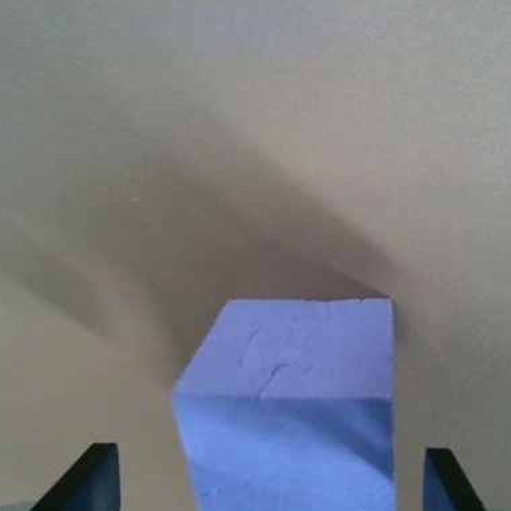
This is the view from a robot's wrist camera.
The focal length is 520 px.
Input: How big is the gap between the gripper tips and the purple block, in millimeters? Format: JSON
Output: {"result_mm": 41}
